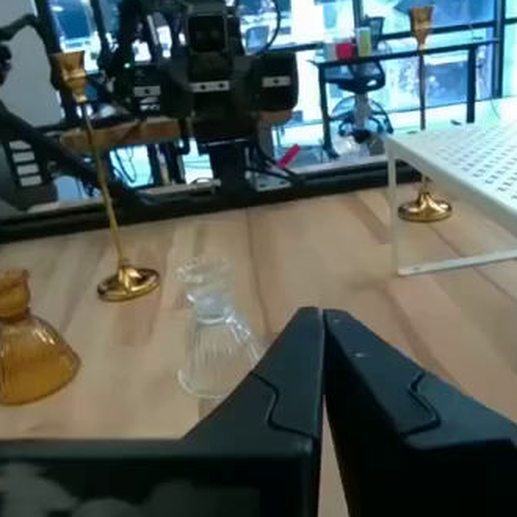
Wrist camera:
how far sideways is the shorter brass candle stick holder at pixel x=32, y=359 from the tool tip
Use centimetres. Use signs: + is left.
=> 20.4
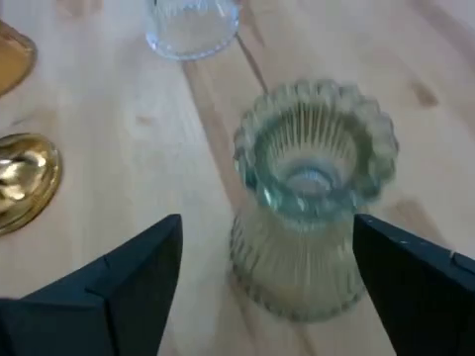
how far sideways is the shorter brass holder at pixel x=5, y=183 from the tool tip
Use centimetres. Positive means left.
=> 14.4
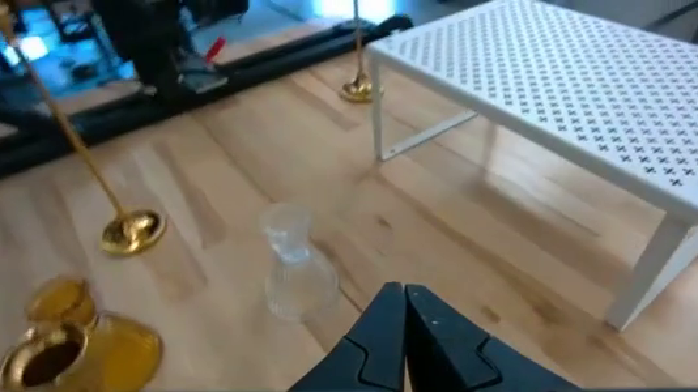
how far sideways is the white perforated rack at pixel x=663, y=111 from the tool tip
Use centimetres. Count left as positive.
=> -20.3
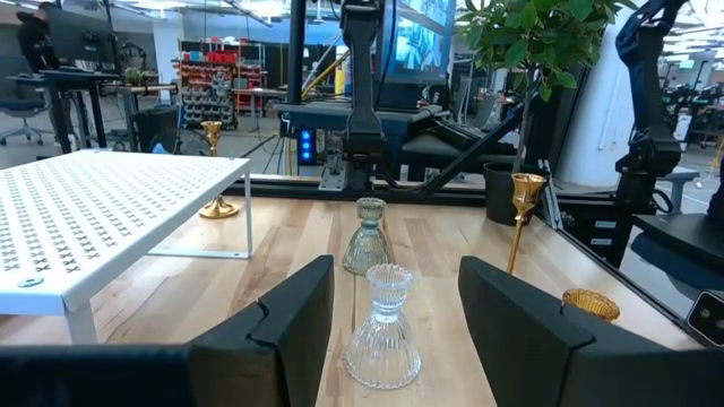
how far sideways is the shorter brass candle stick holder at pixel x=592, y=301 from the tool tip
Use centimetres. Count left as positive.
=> -17.3
